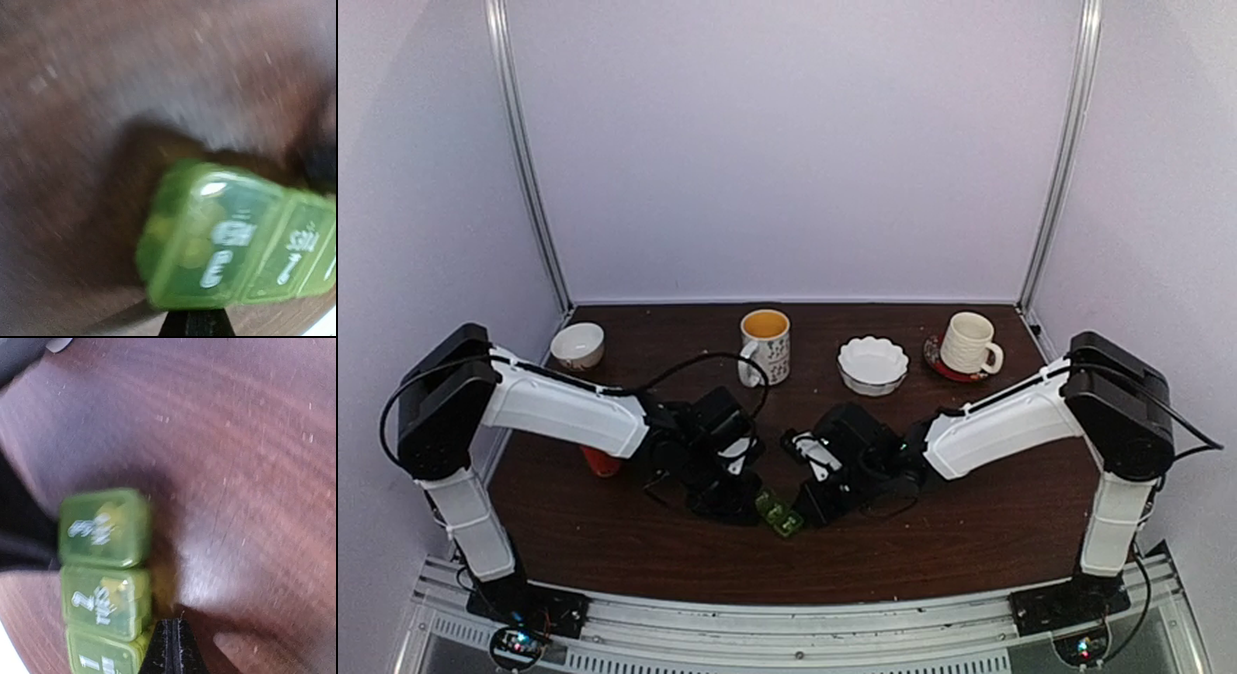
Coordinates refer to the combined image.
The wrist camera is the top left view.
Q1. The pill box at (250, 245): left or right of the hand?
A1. right

